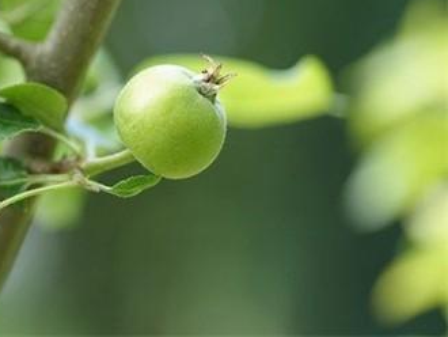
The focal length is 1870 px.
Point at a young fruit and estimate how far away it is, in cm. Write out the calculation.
Position in the image: (173, 118)
Edges: (159, 65), (186, 177)
Size in pixels = √((186 - 159)² + (177 - 65)²) = 115 px
Actual size ≈ 2.8 cm
Distance from the camera = focal length · actual size / size in pixels = 1870 · 2.8 / 115 = 45.5 cm
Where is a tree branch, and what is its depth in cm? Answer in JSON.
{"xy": [56, 74], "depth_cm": 51.5}
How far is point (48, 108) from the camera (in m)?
0.505
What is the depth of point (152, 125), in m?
0.462
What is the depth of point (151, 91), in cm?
46.4
